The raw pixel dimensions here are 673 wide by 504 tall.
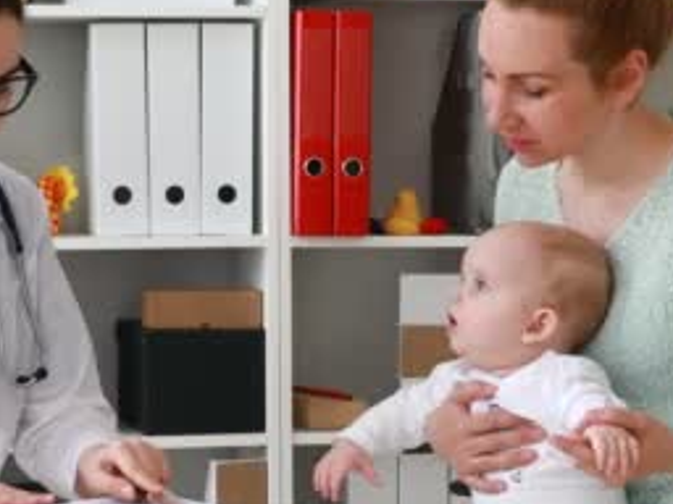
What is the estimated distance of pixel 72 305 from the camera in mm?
2212

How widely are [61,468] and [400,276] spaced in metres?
1.59

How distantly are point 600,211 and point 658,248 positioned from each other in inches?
4.8

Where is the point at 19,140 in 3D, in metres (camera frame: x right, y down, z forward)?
(-0.58, -0.20, 3.68)

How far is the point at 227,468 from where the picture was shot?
11.3 ft

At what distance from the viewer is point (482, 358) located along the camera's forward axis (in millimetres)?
2097

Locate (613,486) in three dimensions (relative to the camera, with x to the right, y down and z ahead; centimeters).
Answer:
(27, 23, 200)

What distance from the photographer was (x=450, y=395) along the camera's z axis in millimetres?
2087

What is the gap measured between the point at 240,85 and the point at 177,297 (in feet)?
1.23

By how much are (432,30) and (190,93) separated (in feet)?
1.90

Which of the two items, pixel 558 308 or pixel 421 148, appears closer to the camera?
pixel 558 308

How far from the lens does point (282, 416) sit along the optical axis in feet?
11.3

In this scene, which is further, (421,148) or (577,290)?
(421,148)

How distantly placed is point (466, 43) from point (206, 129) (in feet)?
1.70

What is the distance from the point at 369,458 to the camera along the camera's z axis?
2.07 m

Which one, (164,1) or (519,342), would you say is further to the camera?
(164,1)

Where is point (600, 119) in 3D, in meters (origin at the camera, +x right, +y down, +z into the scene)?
(0.28, -0.14, 2.13)

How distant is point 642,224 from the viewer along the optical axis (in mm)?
2112

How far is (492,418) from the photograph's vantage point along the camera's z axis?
2.03m

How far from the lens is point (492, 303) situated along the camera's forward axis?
2076 mm

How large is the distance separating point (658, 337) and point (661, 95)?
6.25ft
